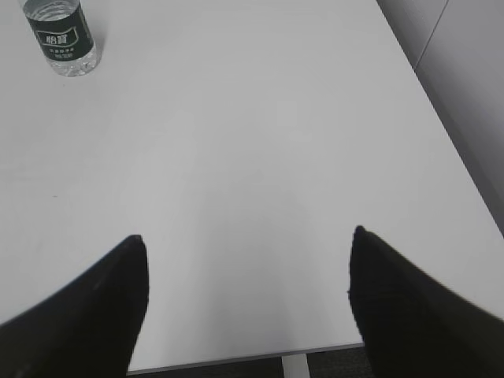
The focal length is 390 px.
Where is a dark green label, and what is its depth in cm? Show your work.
Position in the image: (60, 38)
Edges: (39, 43), (87, 25)
Size in the image = sqrt((87 - 39)**2 + (43 - 25)**2) = 51 px
Physical size ~ 5.6 cm
Distance = focal length * physical size / size in the image = 390 * 5.6 / 51 = 42.8 cm
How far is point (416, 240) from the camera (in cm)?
37.5
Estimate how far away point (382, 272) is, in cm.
10.2
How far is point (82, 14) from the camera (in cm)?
44.6
